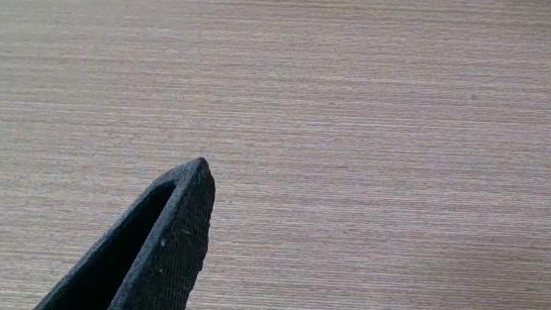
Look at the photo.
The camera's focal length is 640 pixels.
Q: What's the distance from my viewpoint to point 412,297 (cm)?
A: 13.8
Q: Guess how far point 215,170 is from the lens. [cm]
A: 17.8
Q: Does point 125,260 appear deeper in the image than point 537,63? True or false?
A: false
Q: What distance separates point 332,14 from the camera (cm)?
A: 21.9
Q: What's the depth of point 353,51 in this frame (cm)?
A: 20.4
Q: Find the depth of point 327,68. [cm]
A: 19.9
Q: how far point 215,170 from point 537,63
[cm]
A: 10.1
